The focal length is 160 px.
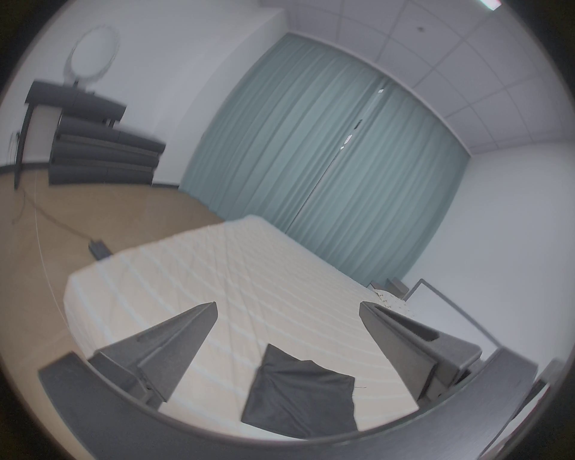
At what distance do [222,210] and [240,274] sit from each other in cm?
146.7

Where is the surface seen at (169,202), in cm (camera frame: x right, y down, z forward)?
(-131.5, -31.1, 147.2)

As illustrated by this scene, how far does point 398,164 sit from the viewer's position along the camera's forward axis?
1.51m

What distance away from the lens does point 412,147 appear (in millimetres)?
1444

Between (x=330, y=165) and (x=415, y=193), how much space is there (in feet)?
3.67

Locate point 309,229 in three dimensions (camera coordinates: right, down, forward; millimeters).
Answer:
(253, -7, 1767)

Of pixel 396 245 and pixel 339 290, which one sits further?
pixel 396 245

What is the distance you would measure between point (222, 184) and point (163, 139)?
899 mm

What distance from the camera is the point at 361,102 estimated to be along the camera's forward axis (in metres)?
1.42

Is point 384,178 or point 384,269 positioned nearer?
point 384,178

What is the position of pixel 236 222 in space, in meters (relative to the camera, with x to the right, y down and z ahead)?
(-0.348, -0.049, 1.036)

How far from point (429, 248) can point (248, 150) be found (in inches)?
102.46

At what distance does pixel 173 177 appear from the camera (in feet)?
5.61

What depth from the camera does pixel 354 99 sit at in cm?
142.2

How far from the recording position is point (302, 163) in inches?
64.90

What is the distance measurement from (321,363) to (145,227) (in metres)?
1.40

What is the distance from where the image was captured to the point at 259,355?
325 millimetres

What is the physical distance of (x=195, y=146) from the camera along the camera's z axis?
1.72 m

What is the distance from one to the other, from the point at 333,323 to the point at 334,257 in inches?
47.81

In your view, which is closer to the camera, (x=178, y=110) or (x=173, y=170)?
(x=178, y=110)

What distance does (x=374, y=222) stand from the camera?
5.462 ft

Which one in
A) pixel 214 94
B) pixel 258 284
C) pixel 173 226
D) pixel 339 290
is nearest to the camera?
pixel 258 284

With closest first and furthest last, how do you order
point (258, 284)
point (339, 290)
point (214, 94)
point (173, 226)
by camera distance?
point (258, 284), point (339, 290), point (173, 226), point (214, 94)
